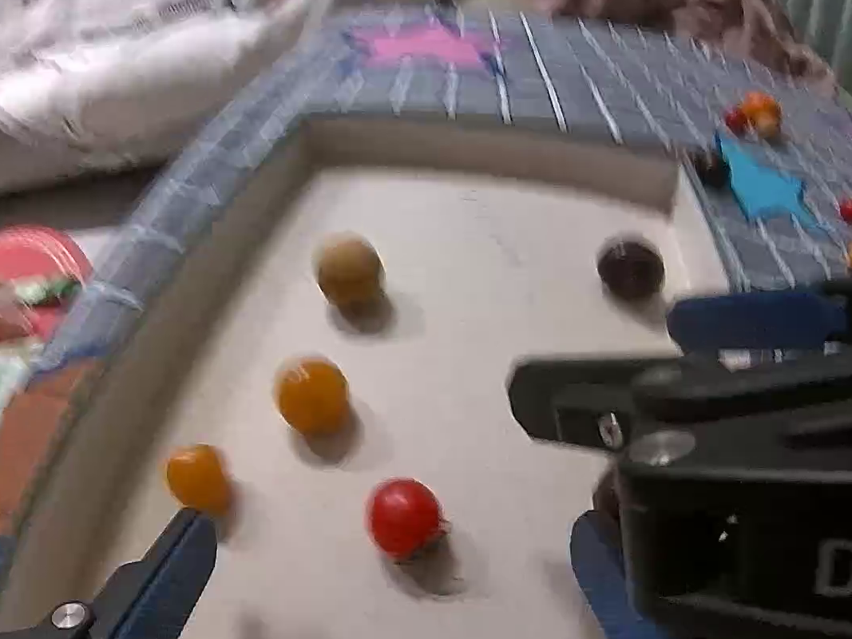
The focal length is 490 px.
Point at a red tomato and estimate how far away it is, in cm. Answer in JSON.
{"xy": [402, 515], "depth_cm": 12.0}
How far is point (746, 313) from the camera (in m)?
0.111
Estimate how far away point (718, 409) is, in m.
0.056
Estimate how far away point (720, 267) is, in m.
0.160
